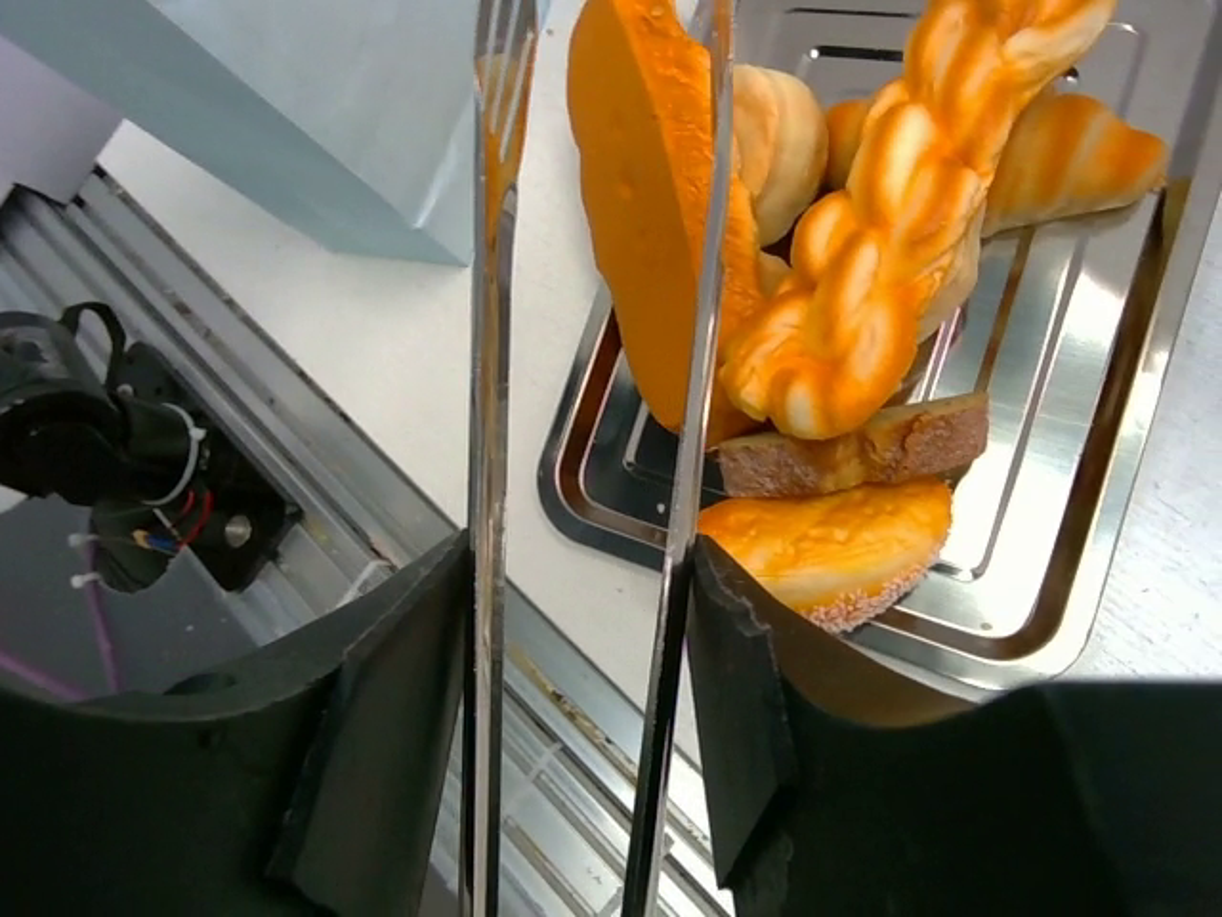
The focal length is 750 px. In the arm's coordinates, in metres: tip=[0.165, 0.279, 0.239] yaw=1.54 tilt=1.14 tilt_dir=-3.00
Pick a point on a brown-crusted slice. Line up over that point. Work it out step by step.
Brown-crusted slice: pixel (930, 438)
Where the gripper would land: (763, 605)
Gap right in the picture ≈ 0.075 m
Gap up in the picture ≈ 0.057 m
Picture right, in the arm's axes = (cos(yaw), sin(yaw)) = (cos(1.54), sin(1.54)) = (0.031, 1.000)
Picture up, in the arm's axes = (-sin(yaw), cos(yaw)) = (-1.000, 0.031)
Move = gap right · picture right + gap up · picture up = 0.075 · (0.031, 1.000) + 0.057 · (-1.000, 0.031) = (-0.055, 0.077) m
Target = tip + move = (0.165, 0.279) + (-0.055, 0.077) = (0.110, 0.356) m
Distance to move = √((-0.055)² + 0.077²) = 0.095 m
Lined up already (within 0.02 m)? 0.095 ≥ 0.02, so no
